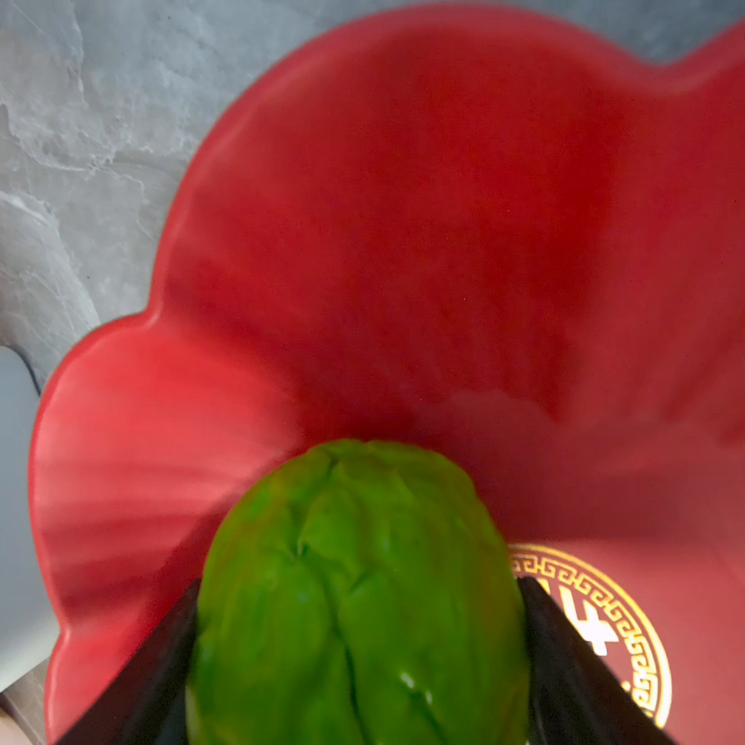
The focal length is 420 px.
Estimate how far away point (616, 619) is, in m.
0.10
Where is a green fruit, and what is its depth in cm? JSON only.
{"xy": [362, 637], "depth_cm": 6.3}
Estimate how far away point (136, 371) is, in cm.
9.1
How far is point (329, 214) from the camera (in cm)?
7.7
